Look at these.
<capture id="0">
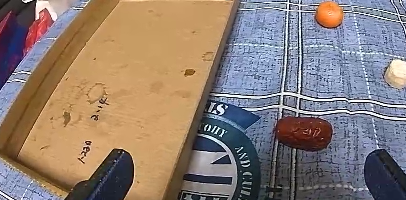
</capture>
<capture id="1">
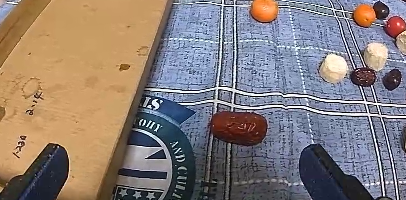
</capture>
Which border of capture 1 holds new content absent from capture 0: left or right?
Right
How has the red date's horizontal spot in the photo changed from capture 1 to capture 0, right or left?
Right
